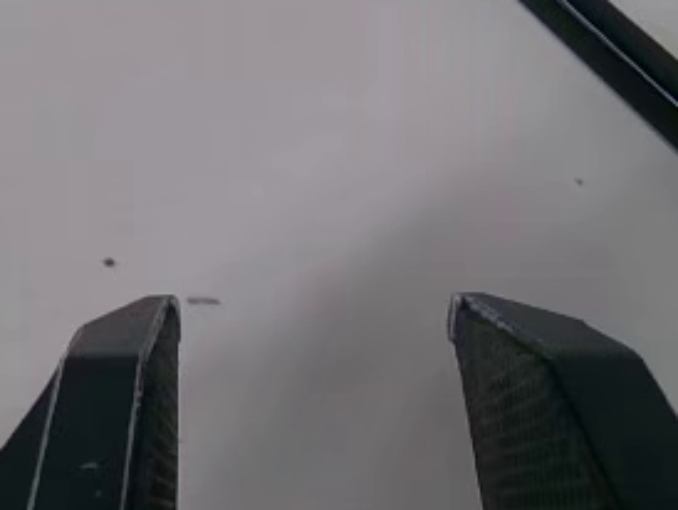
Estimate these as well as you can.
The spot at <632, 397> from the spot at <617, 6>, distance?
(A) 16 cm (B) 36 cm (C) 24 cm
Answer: A
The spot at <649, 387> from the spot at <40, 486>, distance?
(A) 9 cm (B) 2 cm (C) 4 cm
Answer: C
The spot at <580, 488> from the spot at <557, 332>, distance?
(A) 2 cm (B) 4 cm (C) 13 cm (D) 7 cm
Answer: A
